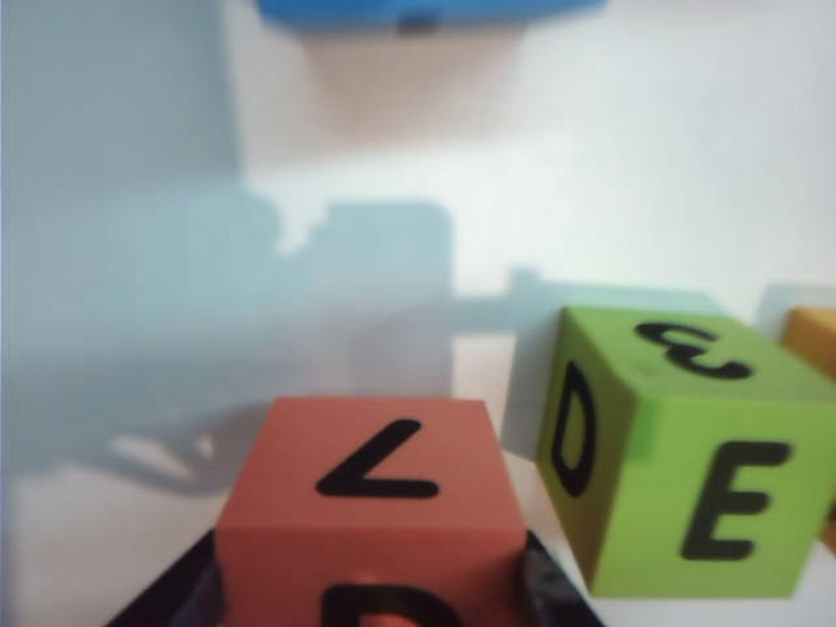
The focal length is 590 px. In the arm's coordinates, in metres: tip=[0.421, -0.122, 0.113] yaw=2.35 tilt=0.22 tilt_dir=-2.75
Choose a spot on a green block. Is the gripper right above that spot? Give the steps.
Green block: pixel (686, 453)
Where the gripper would land: (371, 552)
Gap right in the picture ≈ 0.063 m
Gap up in the picture ≈ 0.004 m
Picture right, in the arm's axes = (cos(yaw), sin(yaw)) = (cos(2.35), sin(2.35)) = (-0.703, 0.711)
Picture up, in the arm's axes = (-sin(yaw), cos(yaw)) = (-0.711, -0.703)
Move = gap right × picture right + gap up × picture up = 0.063 × (-0.703, 0.711) + 0.004 × (-0.711, -0.703) = (-0.047, 0.042) m
Goal = tip + move = (0.421, -0.122) + (-0.047, 0.042) = (0.374, -0.080) m
Distance to move = √((-0.047)² + 0.042²) = 0.063 m
Lined up (within 0.02 m)? 0.063 ≥ 0.02, so no
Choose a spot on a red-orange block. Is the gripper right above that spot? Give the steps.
Red-orange block: pixel (372, 512)
Where the gripper would land: (371, 552)
Gap right in the picture ≈ 0.000 m
Gap up in the picture ≈ 0.008 m
Picture right, in the arm's axes = (cos(yaw), sin(yaw)) = (cos(2.35), sin(2.35)) = (-0.703, 0.711)
Picture up, in the arm's axes = (-sin(yaw), cos(yaw)) = (-0.711, -0.703)
Move = gap right × picture right + gap up × picture up = 0.000 × (-0.703, 0.711) + 0.008 × (-0.711, -0.703) = (-0.006, -0.006) m
Goal = tip + move = (0.421, -0.122) + (-0.006, -0.006) = (0.415, -0.128) m
Distance to move = √((-0.006)² + (-0.006)²) = 0.008 m
Lined up (within 0.02 m)? 0.008 < 0.02, so yes
